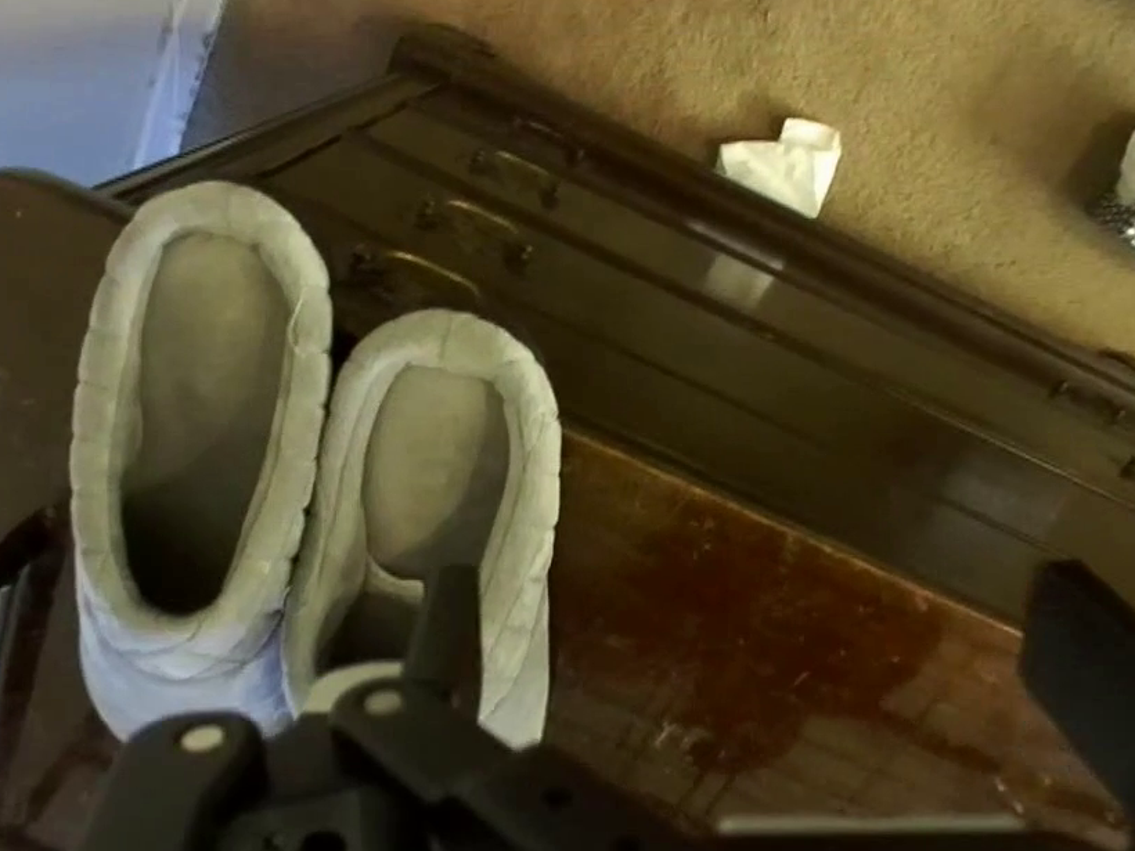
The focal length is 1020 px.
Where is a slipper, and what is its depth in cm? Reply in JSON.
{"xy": [201, 395], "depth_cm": 37.4}
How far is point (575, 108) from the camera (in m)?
1.003
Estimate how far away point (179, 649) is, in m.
0.349
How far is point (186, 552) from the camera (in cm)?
41.3
